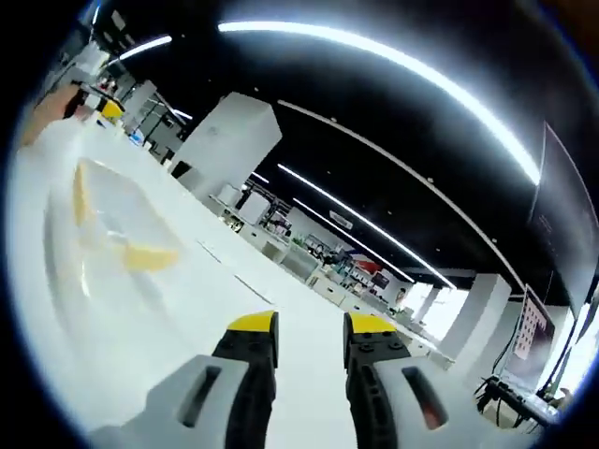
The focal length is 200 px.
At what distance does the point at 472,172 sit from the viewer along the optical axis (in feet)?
5.82

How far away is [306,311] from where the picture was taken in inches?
23.79

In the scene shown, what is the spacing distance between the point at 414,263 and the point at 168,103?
25.824 ft

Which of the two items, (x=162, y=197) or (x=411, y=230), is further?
(x=411, y=230)

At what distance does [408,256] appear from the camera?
14.846 feet

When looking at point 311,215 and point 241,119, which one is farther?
point 311,215

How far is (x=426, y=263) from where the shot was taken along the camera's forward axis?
4.40m

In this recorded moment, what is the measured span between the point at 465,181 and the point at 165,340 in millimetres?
2945

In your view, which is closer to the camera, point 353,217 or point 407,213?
point 407,213

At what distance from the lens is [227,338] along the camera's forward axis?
76mm

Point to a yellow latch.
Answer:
[150,255]

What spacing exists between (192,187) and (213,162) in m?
1.21

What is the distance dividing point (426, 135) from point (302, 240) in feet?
11.40

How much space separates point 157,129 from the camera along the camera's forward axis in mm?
3434

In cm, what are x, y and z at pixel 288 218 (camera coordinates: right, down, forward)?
(-52.1, -22.6, 470.8)

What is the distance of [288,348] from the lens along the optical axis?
0.994ft

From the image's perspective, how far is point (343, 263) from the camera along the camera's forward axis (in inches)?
179.06

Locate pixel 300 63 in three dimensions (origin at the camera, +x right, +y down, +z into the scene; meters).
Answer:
(-0.124, -2.116, 1.873)
